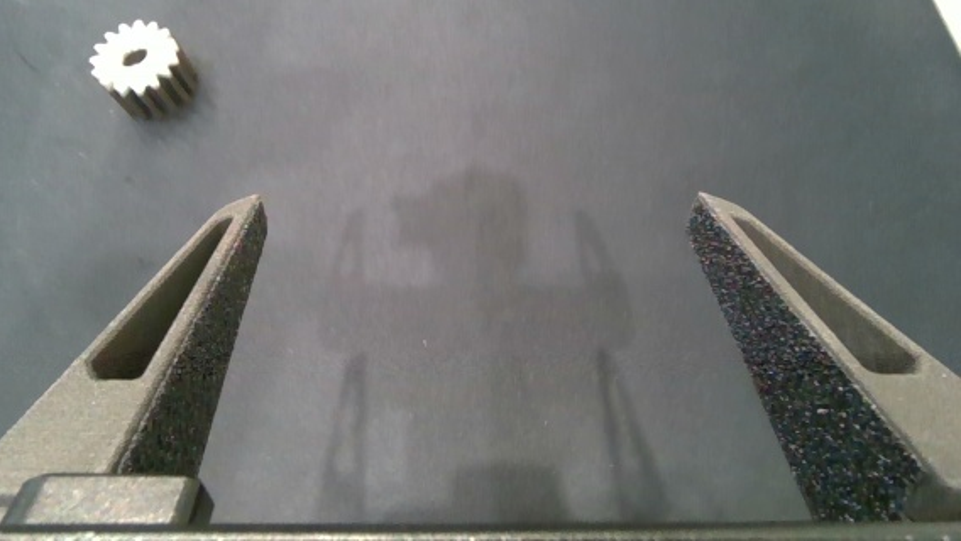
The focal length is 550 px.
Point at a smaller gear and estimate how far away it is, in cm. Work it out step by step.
Position in the image: (142, 70)
Edge pixels: (117, 32), (170, 112)
Apparent span = sqrt((170 - 117)^2 + (112 - 32)^2) = 96 px
Real span ≈ 4.5 cm
Depth = focal length * real span / apparent span = 550 * 4.5 / 96 = 25.8 cm
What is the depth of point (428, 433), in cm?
21.8
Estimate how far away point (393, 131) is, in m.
0.271
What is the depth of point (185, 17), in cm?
30.5
